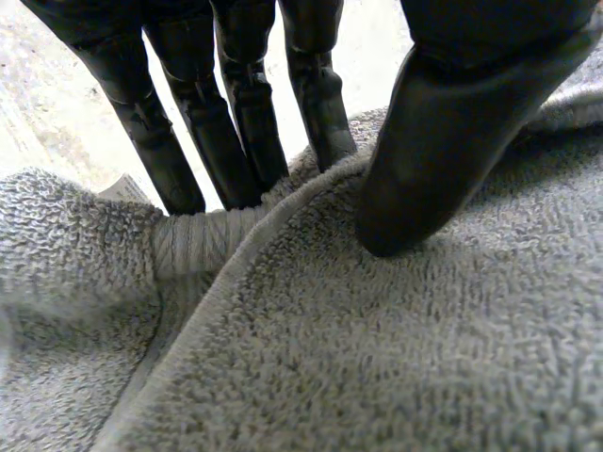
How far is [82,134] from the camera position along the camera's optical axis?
0.475 metres

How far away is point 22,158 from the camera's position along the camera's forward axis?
0.433m

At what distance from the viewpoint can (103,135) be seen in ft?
1.614

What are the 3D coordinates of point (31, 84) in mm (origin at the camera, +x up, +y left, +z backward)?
(173, 322, -436)

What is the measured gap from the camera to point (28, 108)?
0.436 m

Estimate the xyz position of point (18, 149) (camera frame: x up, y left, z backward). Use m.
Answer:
(0.094, 0.333, -0.430)

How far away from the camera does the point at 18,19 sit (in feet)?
1.400

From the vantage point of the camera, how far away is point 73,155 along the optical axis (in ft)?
1.537

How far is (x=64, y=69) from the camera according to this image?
1.506ft

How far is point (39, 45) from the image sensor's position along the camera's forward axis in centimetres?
44.1

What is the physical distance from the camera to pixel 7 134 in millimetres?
422
